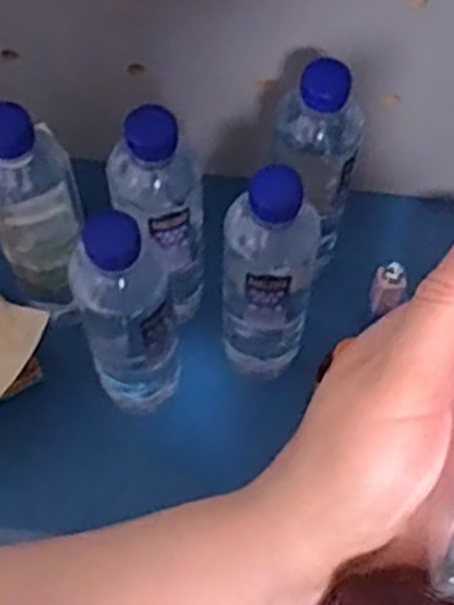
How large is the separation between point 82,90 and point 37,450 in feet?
1.002

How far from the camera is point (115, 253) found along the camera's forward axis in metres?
0.487

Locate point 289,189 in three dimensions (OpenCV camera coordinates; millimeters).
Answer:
(38, -68, 498)

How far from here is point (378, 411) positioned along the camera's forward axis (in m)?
0.239

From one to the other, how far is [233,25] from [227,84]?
0.168 ft

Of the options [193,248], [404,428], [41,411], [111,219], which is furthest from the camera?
[41,411]

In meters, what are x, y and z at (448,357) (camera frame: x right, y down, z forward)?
(0.065, 0.016, 0.240)

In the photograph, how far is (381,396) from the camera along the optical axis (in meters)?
0.239

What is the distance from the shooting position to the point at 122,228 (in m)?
0.489

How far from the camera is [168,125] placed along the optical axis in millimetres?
513

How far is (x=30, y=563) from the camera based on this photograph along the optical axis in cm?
31.8

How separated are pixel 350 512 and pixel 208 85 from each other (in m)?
0.500

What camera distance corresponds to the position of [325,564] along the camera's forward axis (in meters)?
0.249

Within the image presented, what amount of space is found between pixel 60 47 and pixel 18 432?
12.50 inches

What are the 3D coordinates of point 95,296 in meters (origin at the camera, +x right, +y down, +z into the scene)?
(-0.081, -0.004, 0.520)

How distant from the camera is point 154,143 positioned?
51.5cm

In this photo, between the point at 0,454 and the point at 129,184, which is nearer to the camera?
the point at 129,184

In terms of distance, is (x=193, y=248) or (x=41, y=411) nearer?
(x=193, y=248)

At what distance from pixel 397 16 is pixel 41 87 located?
0.296 meters

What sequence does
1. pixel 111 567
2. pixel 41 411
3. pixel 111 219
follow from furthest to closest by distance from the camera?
pixel 41 411
pixel 111 219
pixel 111 567

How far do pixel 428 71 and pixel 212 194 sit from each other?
7.86 inches

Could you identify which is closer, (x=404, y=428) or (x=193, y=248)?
(x=404, y=428)

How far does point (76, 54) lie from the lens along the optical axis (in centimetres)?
67.2
